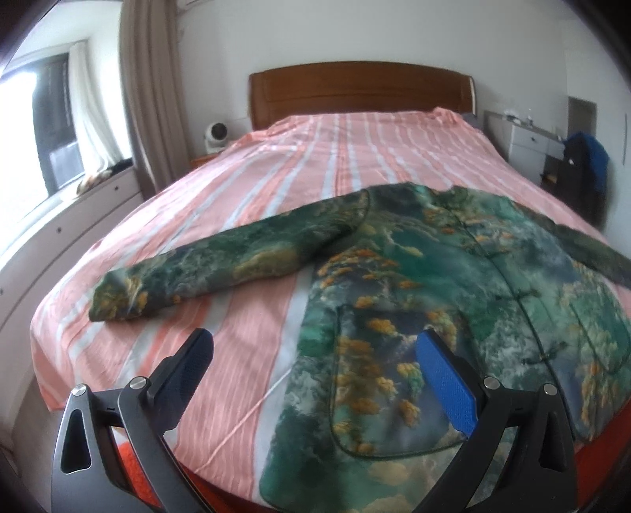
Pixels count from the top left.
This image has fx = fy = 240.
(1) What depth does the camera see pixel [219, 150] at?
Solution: Around 1727 mm.
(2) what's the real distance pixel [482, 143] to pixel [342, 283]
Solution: Around 1569 mm.
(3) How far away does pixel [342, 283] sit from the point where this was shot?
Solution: Around 258 mm.
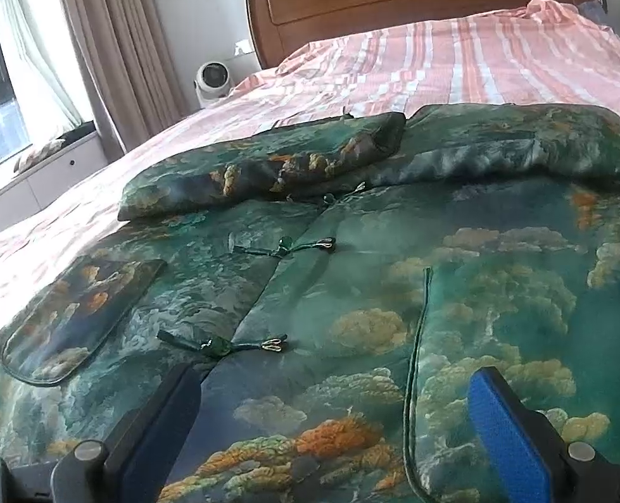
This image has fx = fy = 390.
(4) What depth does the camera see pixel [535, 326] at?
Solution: Around 149 mm.
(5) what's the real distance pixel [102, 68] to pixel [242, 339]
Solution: Around 2233 mm.
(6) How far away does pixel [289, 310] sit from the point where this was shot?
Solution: Around 215 mm.
